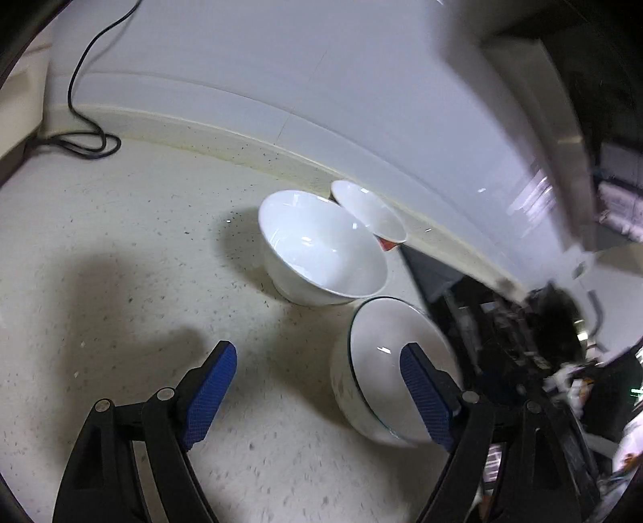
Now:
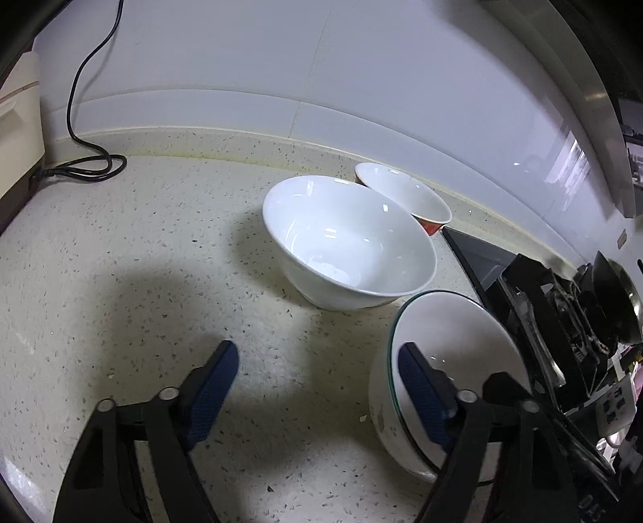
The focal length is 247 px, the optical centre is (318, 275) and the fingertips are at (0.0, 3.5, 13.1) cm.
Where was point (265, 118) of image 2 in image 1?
[257, 124]
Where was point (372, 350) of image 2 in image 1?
[332, 338]
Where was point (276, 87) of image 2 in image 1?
[272, 97]
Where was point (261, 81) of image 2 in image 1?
[260, 88]
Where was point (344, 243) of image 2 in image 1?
[317, 251]
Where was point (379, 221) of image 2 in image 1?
[348, 236]
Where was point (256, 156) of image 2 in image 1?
[242, 158]
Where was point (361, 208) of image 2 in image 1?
[334, 224]
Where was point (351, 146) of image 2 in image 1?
[328, 161]
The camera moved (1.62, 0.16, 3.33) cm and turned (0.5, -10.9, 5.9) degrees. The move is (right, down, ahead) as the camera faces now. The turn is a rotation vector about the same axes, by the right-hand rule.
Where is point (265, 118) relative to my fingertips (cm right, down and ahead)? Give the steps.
Same point in image 1: (257, 124)
Lens distortion: too large to triangulate
Depth by eye: about 23.9 cm
Right of the camera: about -6.1 cm
Down from the camera: about -18.0 cm
From the fingertips = (right, down, depth) - fingertips = (-6.1, -18.0, 23.9) - (0.0, 3.5, 13.1) = (-6.1, -21.5, 10.8) cm
Between the fingers? no
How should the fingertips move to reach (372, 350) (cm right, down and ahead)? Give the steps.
Same point in image 1: (332, 338)
Lens distortion: too large to triangulate
Depth by eye: about 14.9 cm
Right of the camera: about 3.4 cm
Down from the camera: about 4.7 cm
From the fingertips = (right, down, depth) - fingertips = (3.4, 4.7, 14.9) - (0.0, 3.5, 13.1) = (3.4, 1.2, 1.8) cm
Between the fingers? maybe
